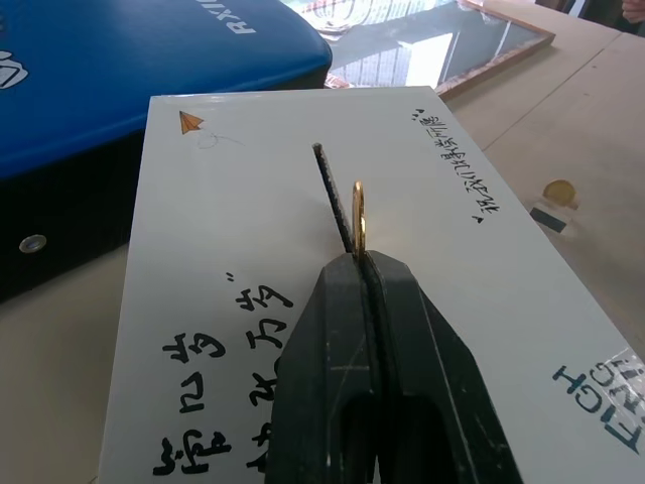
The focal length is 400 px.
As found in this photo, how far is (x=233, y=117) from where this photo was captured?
15.7 cm

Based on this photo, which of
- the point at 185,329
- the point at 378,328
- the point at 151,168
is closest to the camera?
the point at 378,328

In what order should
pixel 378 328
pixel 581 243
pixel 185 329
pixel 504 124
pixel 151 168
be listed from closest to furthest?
pixel 378 328 → pixel 185 329 → pixel 151 168 → pixel 581 243 → pixel 504 124

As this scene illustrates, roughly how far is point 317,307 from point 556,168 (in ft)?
1.27

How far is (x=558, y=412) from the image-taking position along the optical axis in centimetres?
9.2

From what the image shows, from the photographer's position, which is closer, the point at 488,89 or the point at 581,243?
the point at 581,243

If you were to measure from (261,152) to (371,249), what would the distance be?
0.183 ft

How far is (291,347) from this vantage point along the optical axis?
0.231 feet

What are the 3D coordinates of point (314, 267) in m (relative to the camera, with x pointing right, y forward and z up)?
(-0.003, 0.110, -0.008)

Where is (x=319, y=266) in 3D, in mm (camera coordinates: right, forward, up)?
(-1, 111, -8)

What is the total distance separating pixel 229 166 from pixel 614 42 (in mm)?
730

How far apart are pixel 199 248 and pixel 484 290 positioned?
8.2 cm

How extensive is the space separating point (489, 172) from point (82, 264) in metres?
0.23

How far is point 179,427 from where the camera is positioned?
8.1 centimetres

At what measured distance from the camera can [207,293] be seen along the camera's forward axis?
4.04 inches

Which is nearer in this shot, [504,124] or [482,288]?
[482,288]

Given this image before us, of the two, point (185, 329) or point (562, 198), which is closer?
point (185, 329)

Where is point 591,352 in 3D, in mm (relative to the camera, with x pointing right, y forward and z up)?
(70, 103, -30)

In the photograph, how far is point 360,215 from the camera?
0.12 meters

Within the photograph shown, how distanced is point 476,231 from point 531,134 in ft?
1.16

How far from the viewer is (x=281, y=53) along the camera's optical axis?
0.922 ft

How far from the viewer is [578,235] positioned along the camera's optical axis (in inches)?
12.74

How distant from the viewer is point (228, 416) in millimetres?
83
